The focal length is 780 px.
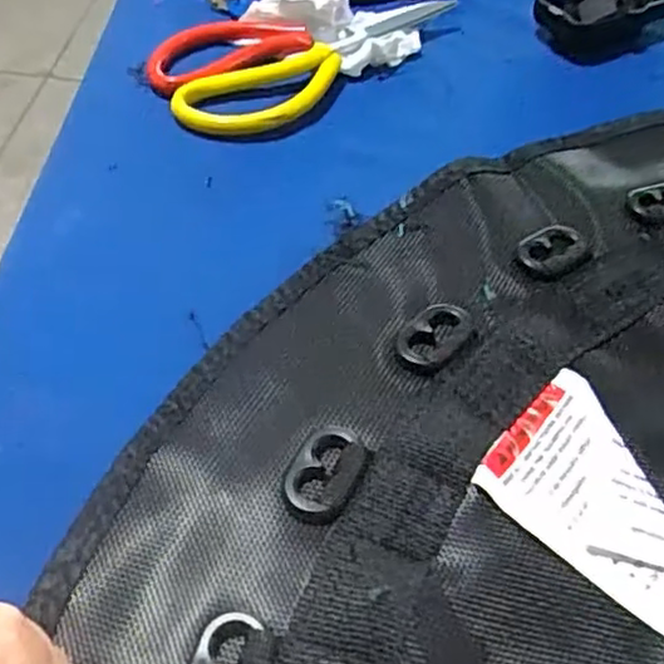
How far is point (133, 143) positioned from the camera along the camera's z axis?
0.440m

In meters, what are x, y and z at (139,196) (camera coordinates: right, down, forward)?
(-0.104, -0.073, 0.417)

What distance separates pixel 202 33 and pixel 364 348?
26.9 cm

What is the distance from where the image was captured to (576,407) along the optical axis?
331mm

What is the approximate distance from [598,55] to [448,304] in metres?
0.266

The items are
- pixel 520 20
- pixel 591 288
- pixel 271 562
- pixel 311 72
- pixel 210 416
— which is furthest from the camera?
pixel 520 20

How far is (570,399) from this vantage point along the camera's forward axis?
0.332m

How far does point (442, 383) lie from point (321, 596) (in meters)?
0.106

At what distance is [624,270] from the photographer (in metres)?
0.385

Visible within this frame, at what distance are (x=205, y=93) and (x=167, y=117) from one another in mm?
27

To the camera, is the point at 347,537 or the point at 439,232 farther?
the point at 439,232

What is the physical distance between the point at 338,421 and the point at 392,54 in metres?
0.286

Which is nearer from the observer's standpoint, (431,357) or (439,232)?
(431,357)

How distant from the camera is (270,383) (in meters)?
0.327

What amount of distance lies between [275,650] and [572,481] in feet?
0.443

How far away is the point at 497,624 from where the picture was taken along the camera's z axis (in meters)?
0.271

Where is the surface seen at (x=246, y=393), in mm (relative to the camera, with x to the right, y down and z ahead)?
(-36, 26, 324)

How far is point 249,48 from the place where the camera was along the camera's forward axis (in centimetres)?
48.8

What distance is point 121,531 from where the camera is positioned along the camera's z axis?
11.18 inches

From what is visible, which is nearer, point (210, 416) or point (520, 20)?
point (210, 416)

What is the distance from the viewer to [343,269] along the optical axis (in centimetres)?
37.8

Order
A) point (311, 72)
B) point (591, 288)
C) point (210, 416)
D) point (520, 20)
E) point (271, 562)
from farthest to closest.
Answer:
point (520, 20) → point (311, 72) → point (591, 288) → point (210, 416) → point (271, 562)

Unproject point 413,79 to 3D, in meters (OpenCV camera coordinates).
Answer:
(0.052, -0.160, 0.493)
